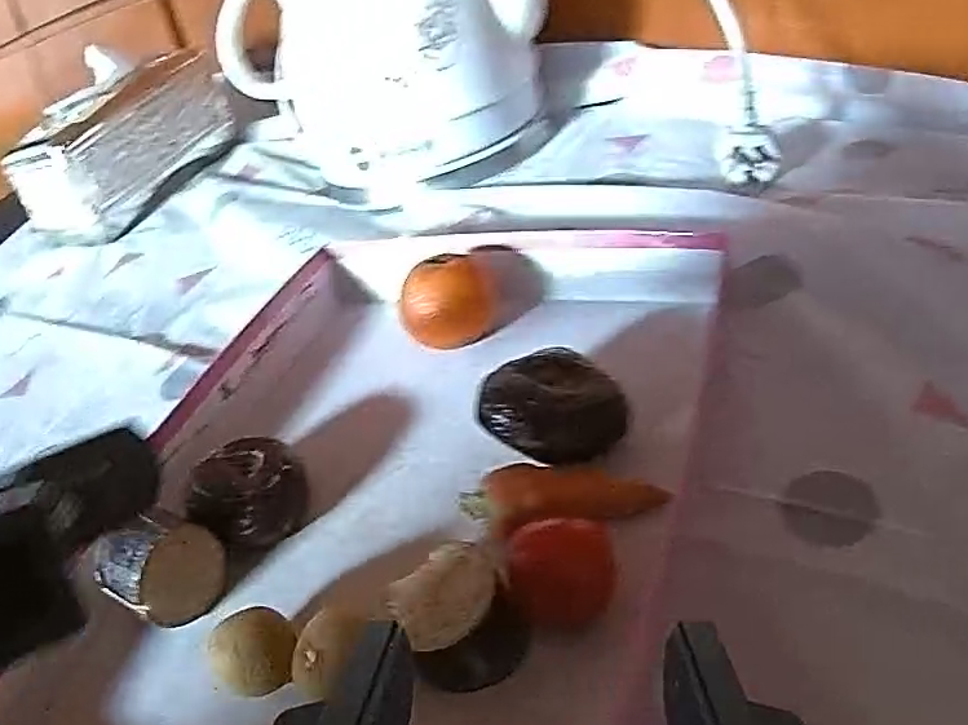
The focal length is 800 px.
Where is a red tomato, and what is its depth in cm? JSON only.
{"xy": [564, 571], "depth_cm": 20.0}
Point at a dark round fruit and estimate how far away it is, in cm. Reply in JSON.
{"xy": [247, 490], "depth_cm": 24.3}
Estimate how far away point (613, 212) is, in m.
0.358
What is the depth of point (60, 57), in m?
0.831
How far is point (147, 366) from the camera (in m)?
0.370
